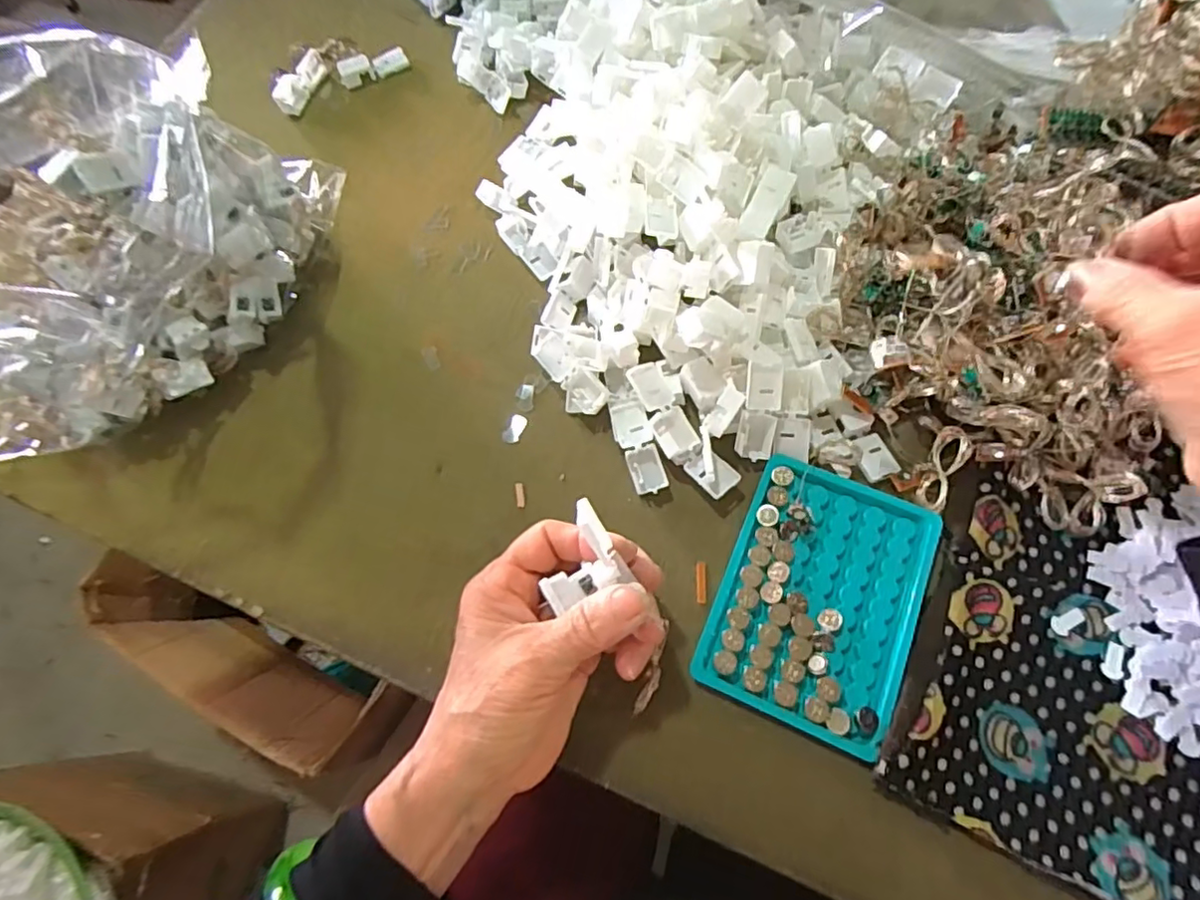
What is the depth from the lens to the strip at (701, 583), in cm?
32.3
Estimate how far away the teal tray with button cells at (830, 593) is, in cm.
31.1
